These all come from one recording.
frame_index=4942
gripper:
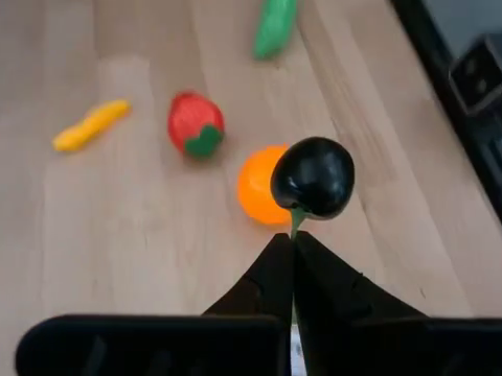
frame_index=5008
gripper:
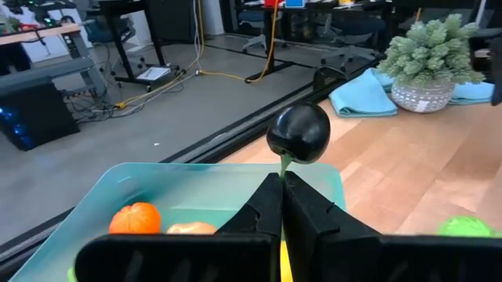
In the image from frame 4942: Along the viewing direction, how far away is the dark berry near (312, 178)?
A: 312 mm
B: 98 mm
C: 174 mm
B
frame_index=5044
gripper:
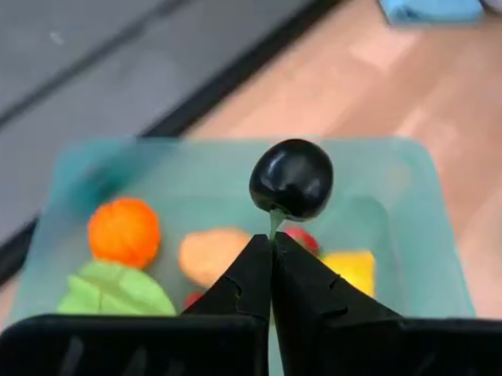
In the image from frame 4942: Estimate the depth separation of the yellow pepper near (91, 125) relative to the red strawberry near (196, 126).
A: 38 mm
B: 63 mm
A
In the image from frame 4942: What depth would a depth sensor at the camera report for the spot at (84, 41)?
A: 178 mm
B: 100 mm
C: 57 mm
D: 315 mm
D
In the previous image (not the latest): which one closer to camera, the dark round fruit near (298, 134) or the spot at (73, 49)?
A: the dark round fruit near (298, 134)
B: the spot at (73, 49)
A
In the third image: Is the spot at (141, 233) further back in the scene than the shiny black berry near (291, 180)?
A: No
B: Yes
B
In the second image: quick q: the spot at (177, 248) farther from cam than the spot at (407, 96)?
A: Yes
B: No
B
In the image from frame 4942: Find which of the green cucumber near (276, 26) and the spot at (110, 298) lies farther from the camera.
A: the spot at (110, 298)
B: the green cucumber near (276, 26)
B
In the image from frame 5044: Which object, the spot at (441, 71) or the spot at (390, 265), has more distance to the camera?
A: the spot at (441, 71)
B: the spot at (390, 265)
A
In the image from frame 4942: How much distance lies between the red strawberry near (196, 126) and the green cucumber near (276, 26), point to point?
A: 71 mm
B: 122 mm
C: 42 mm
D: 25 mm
B
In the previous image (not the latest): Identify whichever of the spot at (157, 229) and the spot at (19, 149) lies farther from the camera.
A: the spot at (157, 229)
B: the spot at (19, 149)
B
